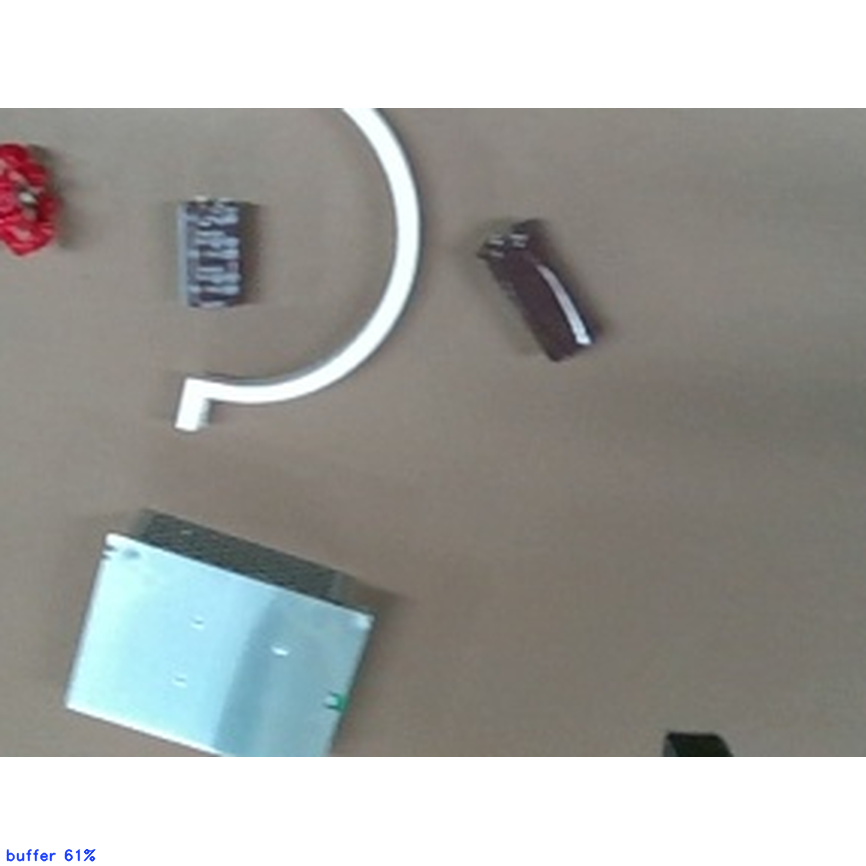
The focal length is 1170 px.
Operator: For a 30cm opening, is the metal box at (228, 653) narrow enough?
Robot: Yes
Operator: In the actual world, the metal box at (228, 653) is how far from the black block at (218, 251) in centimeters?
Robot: approx 19.4cm
